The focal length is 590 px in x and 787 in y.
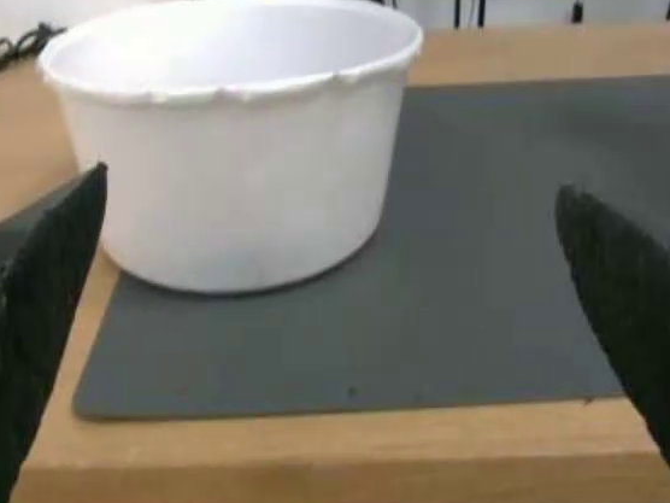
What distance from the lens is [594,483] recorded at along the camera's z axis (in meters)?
0.251

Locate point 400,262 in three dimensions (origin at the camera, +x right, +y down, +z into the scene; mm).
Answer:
(37, 4, 346)

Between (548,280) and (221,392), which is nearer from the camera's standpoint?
(221,392)

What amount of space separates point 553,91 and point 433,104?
13.0cm

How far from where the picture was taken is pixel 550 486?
251 mm

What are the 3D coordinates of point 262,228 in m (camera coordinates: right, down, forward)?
(-0.038, -0.009, 0.297)

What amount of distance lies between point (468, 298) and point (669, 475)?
0.106m

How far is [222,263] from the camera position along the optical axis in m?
0.303

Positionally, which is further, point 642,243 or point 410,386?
point 410,386

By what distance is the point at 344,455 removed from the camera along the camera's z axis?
243mm

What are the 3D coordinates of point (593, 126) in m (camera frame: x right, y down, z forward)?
(0.221, -0.082, 0.519)

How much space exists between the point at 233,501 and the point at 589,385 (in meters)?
0.160

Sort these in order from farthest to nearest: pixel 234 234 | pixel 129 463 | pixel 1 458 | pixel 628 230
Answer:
pixel 234 234 > pixel 129 463 > pixel 628 230 > pixel 1 458

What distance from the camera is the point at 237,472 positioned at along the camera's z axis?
0.793 ft

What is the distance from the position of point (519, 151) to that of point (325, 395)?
0.923 ft

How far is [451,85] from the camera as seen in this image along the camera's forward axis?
62.0 cm

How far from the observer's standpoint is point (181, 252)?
0.986ft

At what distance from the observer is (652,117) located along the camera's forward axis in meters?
0.534

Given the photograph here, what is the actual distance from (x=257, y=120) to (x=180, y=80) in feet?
0.666

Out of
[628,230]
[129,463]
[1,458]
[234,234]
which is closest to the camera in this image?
[1,458]

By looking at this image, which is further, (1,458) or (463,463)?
(463,463)

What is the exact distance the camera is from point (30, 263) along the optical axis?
90 millimetres

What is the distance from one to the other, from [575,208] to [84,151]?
0.838 feet
